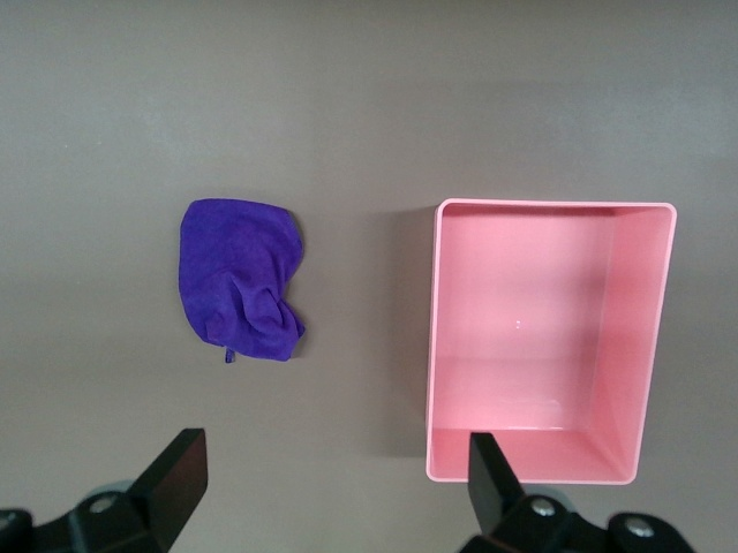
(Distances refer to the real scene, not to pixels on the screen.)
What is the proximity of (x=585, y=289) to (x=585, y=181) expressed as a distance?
135mm

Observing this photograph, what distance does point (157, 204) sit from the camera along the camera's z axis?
0.553 m

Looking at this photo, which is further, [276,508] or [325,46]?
[276,508]

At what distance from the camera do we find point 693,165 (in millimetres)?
531

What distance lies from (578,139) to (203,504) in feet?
2.307

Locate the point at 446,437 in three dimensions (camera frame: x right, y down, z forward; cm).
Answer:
(9.9, 21.1, 59.0)

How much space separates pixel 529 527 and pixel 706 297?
61.1 centimetres

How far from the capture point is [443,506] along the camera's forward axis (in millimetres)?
635

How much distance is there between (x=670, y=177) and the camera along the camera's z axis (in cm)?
53.5

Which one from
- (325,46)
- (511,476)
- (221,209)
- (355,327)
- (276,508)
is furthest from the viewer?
(276,508)

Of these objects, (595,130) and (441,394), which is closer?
(595,130)

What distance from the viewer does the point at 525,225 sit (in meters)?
0.548

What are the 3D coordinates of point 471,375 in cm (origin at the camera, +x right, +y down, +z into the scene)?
(13.1, 12.8, 59.0)

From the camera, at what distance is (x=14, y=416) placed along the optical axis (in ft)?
2.021

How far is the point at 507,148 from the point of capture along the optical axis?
0.531 metres

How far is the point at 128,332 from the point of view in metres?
0.588

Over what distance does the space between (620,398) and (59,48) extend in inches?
30.85
